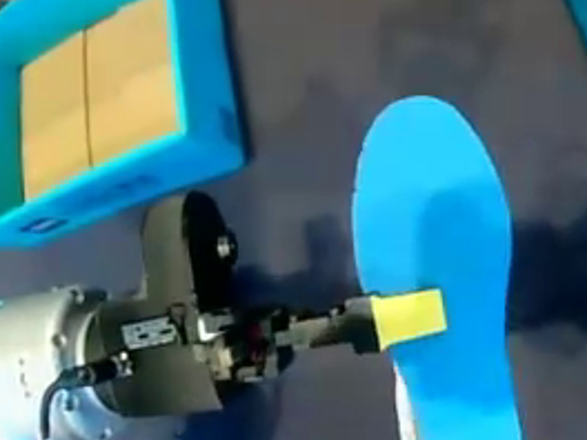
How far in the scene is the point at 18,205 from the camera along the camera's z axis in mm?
620

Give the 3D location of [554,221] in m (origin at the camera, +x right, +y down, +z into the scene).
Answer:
(0.268, -0.006, 0.432)

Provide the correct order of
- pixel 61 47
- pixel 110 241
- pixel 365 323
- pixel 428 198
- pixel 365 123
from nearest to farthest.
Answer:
pixel 365 323 < pixel 428 198 < pixel 365 123 < pixel 110 241 < pixel 61 47

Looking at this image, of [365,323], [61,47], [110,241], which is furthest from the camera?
[61,47]

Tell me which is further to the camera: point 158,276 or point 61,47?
point 61,47

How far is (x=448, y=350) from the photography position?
0.743 ft

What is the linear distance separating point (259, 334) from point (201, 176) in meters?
0.334

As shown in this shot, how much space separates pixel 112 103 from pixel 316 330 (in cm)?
50.1

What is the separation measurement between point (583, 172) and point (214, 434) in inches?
20.57

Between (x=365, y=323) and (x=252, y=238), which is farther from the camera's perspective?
(x=252, y=238)

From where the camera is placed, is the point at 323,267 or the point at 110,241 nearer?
the point at 323,267

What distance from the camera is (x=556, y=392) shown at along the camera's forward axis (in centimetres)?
41.6

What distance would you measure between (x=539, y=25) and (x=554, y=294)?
0.307 meters

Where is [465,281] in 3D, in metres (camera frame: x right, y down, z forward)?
(0.090, 0.031, 0.231)

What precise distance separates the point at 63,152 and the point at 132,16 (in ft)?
0.685

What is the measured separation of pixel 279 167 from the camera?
51.9 centimetres

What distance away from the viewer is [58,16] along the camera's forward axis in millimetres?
564

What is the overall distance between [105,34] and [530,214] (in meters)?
0.604

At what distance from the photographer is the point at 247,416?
0.511m

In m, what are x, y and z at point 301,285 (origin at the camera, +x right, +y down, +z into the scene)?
(0.008, 0.071, 0.503)

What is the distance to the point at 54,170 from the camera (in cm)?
61.4

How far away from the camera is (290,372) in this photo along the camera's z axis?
1.641 ft

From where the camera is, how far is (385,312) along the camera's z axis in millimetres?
215
